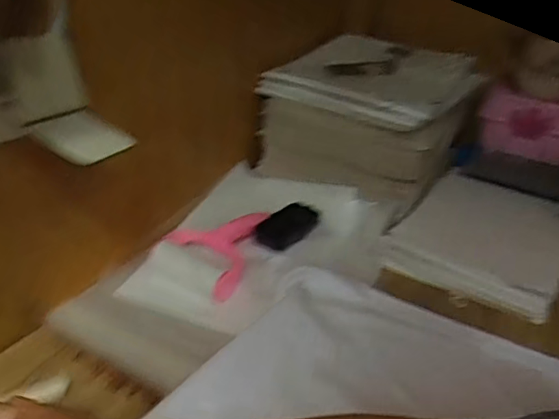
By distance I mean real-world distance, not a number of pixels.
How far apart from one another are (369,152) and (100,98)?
57.7cm

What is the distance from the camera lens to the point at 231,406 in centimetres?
50.4

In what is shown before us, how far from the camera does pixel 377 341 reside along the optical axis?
1.906 ft

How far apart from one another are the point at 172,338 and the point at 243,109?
479 millimetres

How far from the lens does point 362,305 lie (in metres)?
0.620

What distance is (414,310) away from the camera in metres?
0.634

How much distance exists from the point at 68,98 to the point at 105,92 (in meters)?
0.614

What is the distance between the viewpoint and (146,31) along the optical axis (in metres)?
0.777

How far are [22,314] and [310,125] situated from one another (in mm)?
460

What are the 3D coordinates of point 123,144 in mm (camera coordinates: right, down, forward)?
(-133, -56, 438)

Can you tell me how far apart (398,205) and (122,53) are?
52.8 cm

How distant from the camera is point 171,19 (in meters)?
0.708

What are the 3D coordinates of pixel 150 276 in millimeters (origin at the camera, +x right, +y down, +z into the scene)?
(-156, 81, 622)

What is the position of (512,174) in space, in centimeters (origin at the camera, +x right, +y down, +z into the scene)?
(40.6, -6.0, 89.7)

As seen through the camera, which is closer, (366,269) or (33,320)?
(33,320)

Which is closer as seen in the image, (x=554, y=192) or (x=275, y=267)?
(x=275, y=267)

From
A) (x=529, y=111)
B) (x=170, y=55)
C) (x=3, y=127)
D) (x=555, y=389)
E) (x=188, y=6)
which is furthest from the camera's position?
(x=529, y=111)

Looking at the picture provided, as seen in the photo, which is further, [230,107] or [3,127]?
[230,107]

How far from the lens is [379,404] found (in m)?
0.538

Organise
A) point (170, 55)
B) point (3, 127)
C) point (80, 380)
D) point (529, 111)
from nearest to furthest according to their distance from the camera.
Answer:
1. point (3, 127)
2. point (80, 380)
3. point (170, 55)
4. point (529, 111)

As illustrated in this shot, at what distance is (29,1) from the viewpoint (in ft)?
1.349

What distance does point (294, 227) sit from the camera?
28.70 inches

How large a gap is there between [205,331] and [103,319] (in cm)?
11.7
